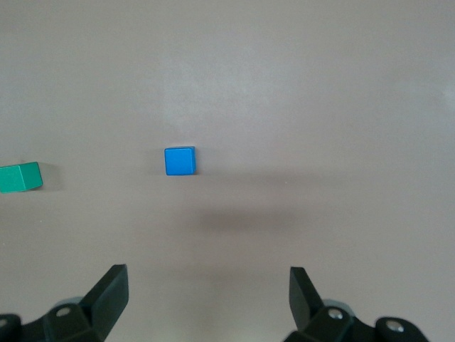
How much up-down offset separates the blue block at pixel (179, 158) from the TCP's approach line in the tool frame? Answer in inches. 1.8 up
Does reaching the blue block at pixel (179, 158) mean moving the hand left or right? left
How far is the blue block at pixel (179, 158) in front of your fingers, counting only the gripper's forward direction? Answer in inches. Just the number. 13.8
